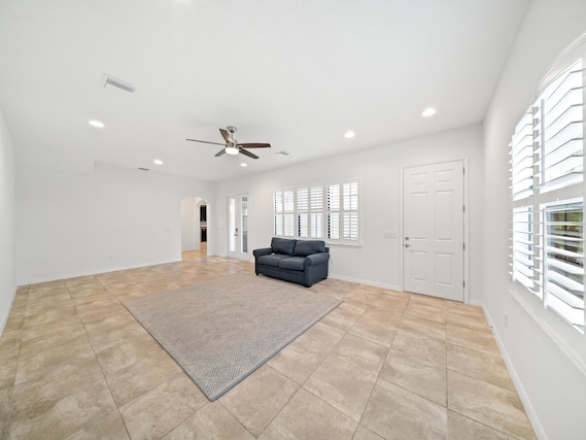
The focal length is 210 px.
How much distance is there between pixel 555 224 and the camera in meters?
1.06

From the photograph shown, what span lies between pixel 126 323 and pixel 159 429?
6.20 feet

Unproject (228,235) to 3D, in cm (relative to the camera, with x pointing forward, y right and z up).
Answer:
(751, -229, -55)

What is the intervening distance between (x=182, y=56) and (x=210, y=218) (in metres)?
6.46

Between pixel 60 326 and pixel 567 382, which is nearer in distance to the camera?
pixel 567 382

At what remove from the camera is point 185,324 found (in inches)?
105

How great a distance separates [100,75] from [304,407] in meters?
3.52

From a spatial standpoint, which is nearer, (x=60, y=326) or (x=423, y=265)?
(x=60, y=326)

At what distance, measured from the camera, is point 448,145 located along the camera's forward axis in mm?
3341

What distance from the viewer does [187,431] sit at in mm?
1332

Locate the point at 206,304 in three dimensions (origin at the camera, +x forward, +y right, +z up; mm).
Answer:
(3277, -1333, -1311)

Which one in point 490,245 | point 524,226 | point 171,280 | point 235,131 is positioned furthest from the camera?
point 171,280

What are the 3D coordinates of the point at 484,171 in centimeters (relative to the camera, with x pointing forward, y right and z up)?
(293, 275, 69)

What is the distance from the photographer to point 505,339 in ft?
6.36

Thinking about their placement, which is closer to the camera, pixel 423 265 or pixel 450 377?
pixel 450 377

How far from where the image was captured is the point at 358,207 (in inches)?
168

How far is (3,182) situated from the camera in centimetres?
308

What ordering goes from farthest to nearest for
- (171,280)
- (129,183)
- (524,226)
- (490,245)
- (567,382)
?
(129,183) → (171,280) → (490,245) → (524,226) → (567,382)

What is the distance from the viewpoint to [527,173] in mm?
1481

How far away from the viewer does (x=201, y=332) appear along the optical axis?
2.48 meters

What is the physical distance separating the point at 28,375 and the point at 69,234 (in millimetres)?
4437

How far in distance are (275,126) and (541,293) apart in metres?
3.31

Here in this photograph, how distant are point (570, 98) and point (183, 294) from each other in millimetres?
4683
